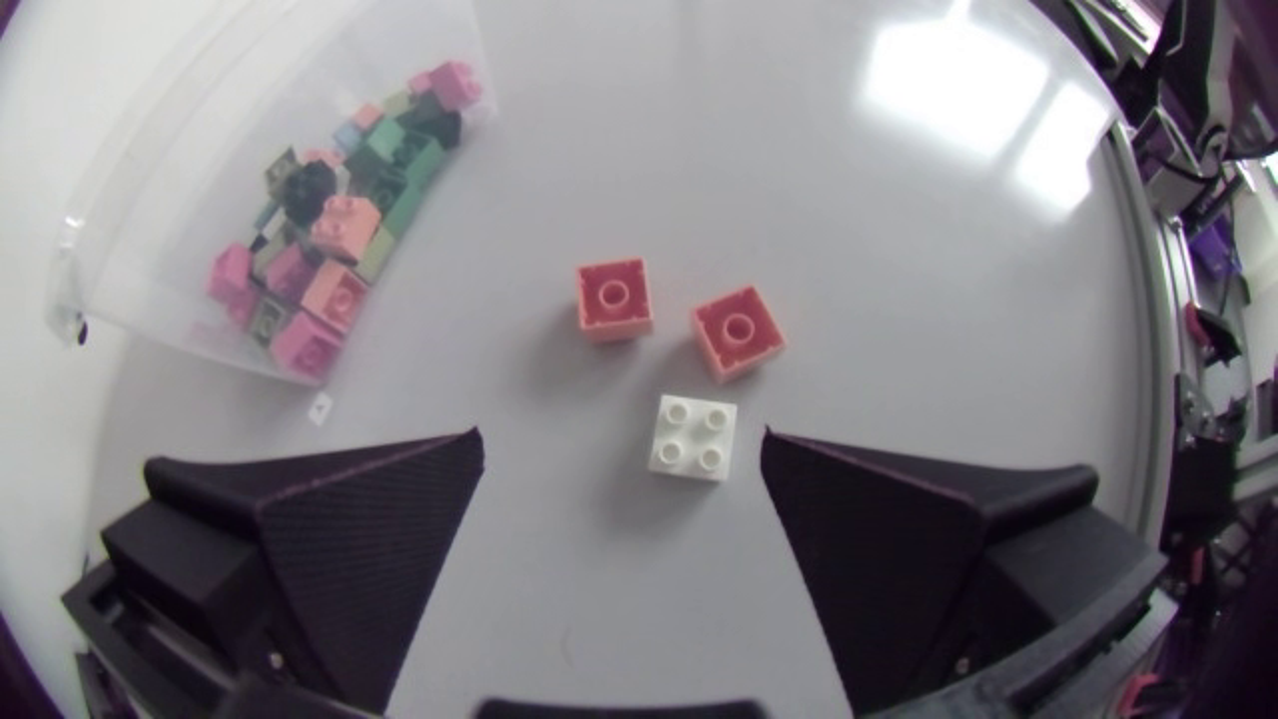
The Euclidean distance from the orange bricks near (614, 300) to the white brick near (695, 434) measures 7.1 centimetres.
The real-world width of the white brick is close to 3.1 centimetres.
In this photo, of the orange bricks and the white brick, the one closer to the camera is the white brick.
